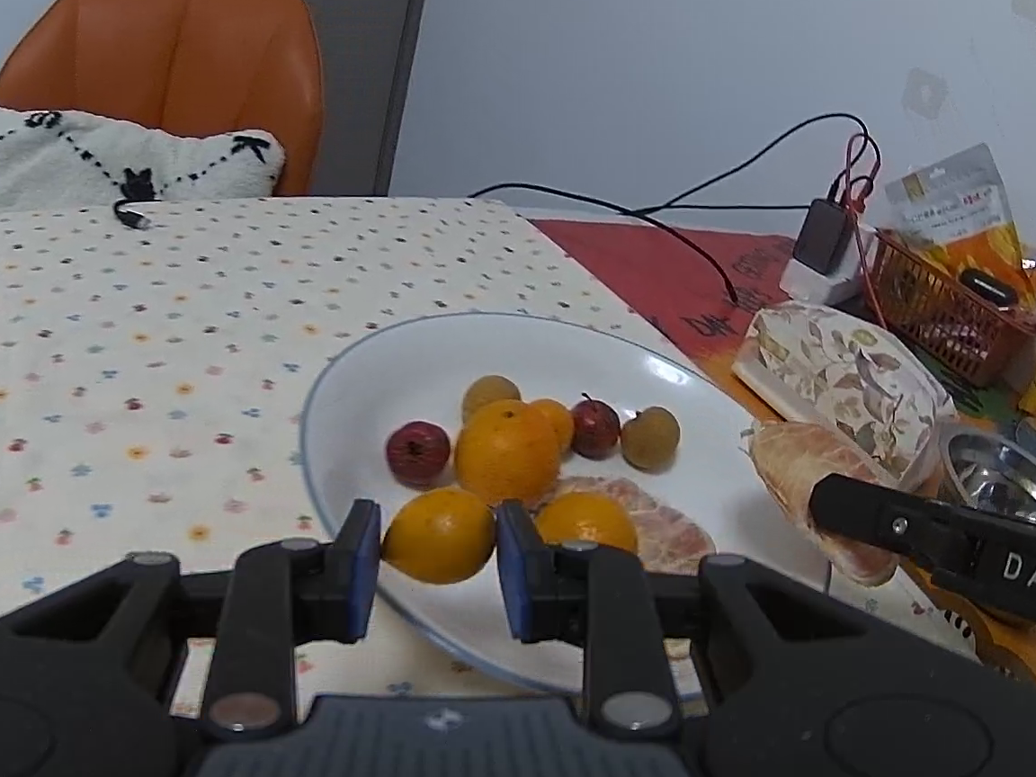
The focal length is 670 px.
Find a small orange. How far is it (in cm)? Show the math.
Location: (441, 533)
Edge pixels: (416, 578), (469, 493)
Span in pixels = √((469 - 416)² + (578 - 493)²) = 100 px
Physical span ≈ 2.3 cm
Depth = focal length · physical span / span in pixels = 670 · 2.3 / 100 = 15.4 cm
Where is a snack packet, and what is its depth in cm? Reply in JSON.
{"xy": [951, 209], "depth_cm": 55.6}
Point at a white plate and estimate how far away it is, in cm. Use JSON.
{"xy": [411, 370], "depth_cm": 28.3}
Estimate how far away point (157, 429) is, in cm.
25.8
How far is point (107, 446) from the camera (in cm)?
24.1
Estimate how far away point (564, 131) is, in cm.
120.4
